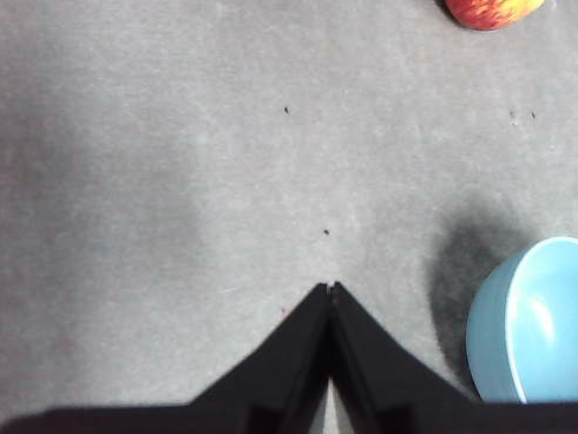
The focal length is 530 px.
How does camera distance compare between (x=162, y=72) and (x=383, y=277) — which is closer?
(x=162, y=72)

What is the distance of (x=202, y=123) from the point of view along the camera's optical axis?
0.897 feet

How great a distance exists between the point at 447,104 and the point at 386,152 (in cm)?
7.2

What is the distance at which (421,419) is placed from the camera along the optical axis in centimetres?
5.5

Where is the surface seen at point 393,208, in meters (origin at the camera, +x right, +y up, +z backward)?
(0.062, 0.005, -0.315)

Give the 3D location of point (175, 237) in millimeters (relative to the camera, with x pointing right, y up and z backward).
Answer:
(-52, -9, -254)

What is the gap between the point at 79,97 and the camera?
0.25 metres

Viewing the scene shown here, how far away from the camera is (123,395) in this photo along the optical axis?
8.99 inches

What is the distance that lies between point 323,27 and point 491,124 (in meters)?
0.14

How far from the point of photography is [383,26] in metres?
0.35

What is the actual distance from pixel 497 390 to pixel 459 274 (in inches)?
3.13

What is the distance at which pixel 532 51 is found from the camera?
418 mm

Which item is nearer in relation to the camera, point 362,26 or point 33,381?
point 33,381

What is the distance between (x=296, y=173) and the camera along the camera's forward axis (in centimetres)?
29.1

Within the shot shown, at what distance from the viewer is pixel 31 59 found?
24.5 cm

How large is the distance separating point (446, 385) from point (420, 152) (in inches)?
10.52

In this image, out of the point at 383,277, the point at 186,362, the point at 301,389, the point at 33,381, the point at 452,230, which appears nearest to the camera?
the point at 301,389

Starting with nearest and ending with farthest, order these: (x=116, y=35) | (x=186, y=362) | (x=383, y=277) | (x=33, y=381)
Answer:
(x=33, y=381) → (x=186, y=362) → (x=116, y=35) → (x=383, y=277)

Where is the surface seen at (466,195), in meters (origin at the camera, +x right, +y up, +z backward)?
(0.117, 0.014, -0.345)

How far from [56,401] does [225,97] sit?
0.16m

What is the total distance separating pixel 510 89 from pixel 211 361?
297 millimetres

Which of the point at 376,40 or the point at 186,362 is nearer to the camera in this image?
the point at 186,362

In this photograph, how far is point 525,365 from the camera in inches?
12.96
